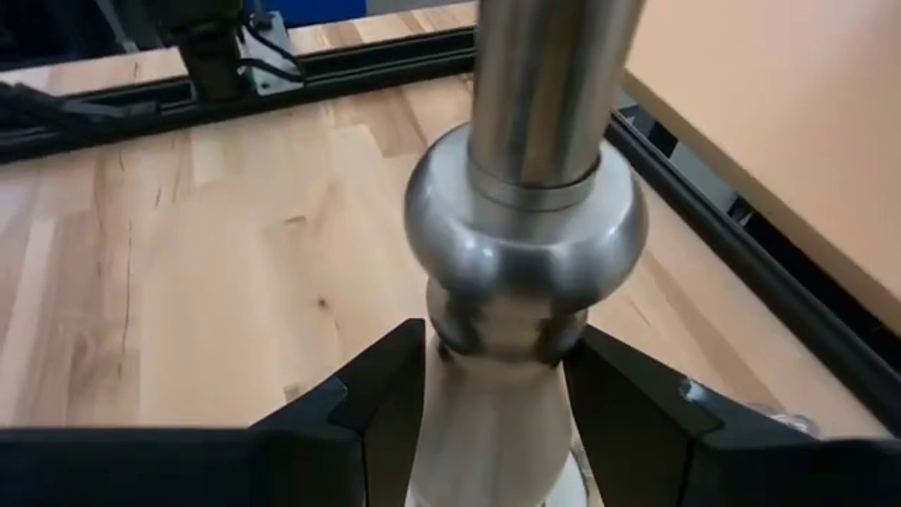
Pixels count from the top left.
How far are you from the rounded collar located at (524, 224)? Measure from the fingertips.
The rounded collar located at (524, 224) is 51 millimetres away.

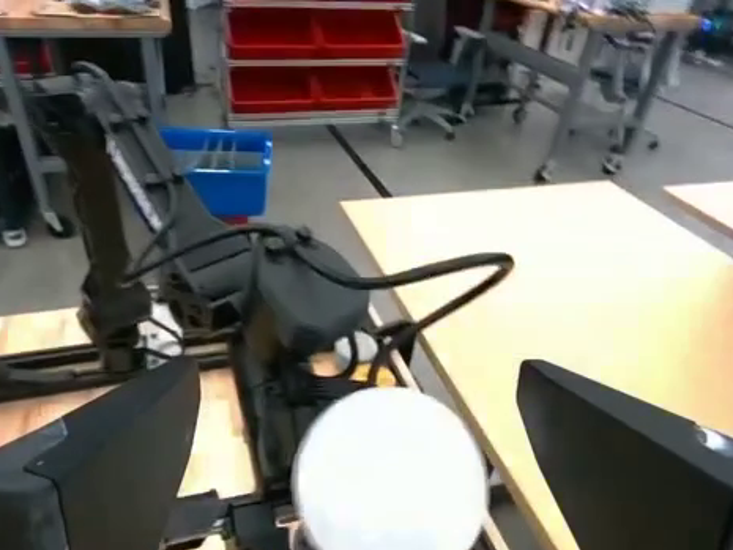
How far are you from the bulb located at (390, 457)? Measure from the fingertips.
The bulb located at (390, 457) is 61 millimetres away.

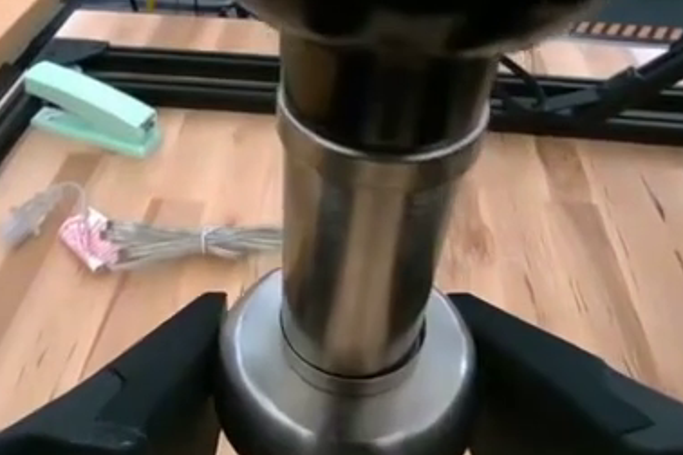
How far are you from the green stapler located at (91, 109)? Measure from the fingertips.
The green stapler located at (91, 109) is 372 millimetres away.

